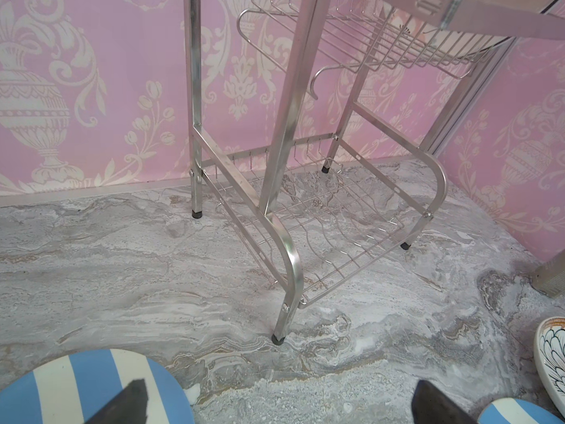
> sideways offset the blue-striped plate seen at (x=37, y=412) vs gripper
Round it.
22 centimetres left.
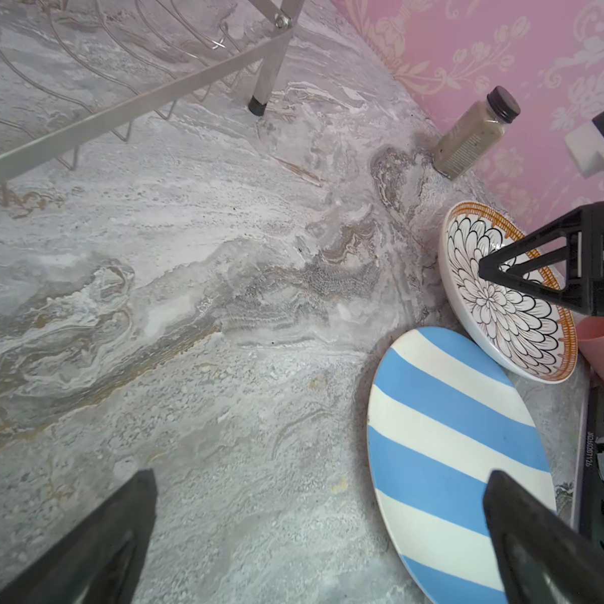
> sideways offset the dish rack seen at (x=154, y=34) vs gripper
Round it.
15 centimetres left.
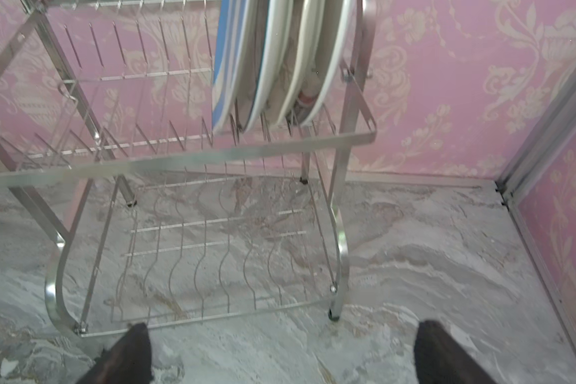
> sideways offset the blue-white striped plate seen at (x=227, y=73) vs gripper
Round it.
4 centimetres left.
